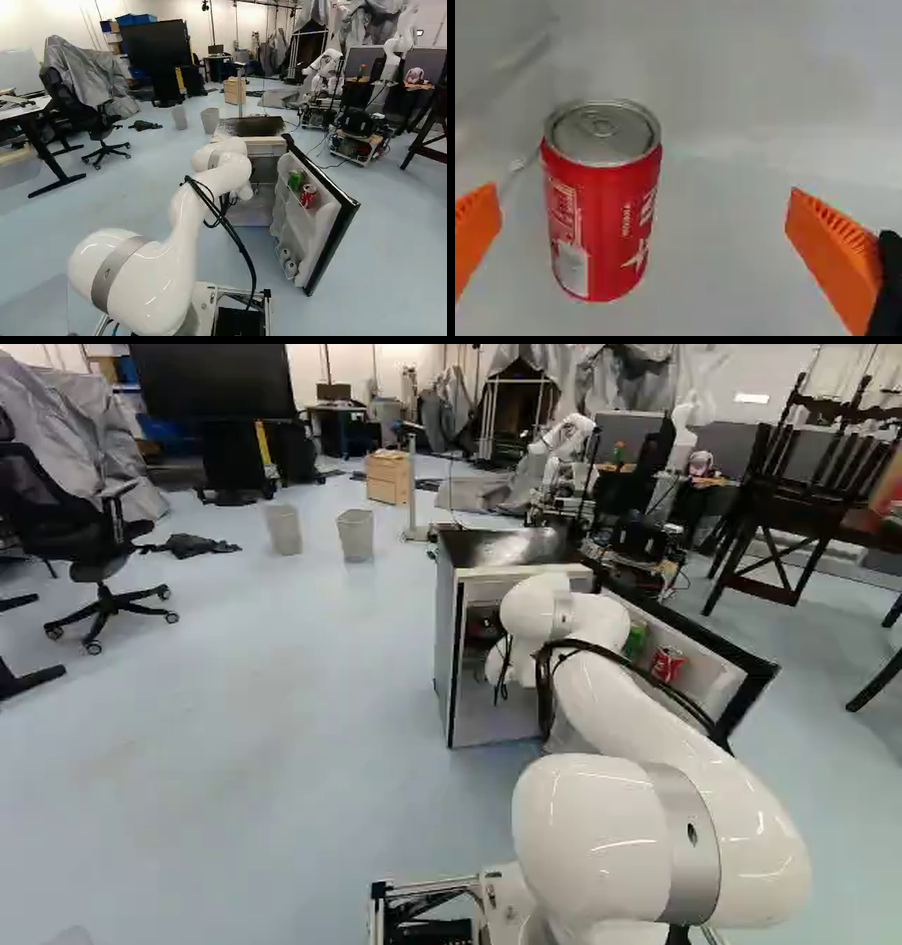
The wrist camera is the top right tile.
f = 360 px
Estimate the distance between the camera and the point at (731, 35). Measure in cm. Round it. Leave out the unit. 27
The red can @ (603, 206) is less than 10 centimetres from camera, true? No
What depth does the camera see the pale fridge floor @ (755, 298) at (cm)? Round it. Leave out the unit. 26
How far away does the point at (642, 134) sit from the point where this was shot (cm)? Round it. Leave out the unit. 17
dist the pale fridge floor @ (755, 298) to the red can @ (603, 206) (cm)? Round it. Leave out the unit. 15
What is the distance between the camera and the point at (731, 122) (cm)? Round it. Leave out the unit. 32
